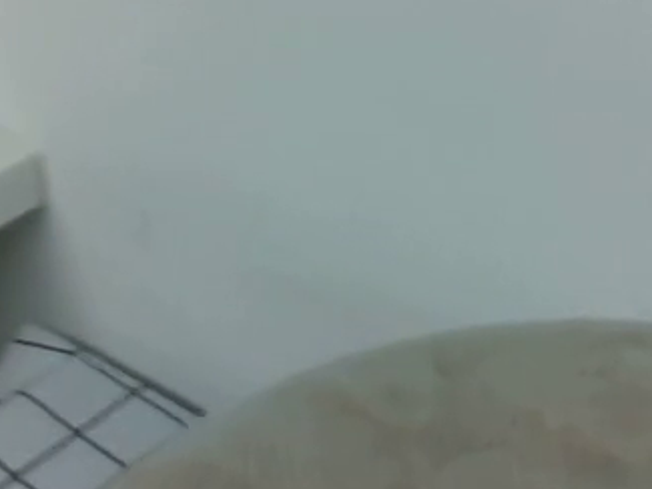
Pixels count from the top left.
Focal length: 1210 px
<question>How far off is the point at <137, 379> from whoever took this picture? Reply in plain English.</question>
<answer>Its depth is about 63.0 cm.</answer>
<question>How much distance lies between the point at <319, 157> and the point at <271, 43>, point to point? Reply in plain English.</question>
<answer>About 5.3 cm, straight-line.</answer>
<question>distance camera the point at <498, 255>
Reply in plain English.</question>
<answer>The camera is 49.2 cm from the point at <498, 255>.</answer>
<question>the depth at the point at <271, 43>? Reply in plain English.</question>
<answer>Somewhere near 52.1 cm.</answer>
<question>What is the depth value of the point at <406, 137>? Reply in plain English.</question>
<answer>Roughly 49.7 cm.</answer>
<question>I'd like to know the distance between the point at <406, 137> and the point at <135, 419>. Reply in plain English.</question>
<answer>That's roughly 21.3 cm.</answer>
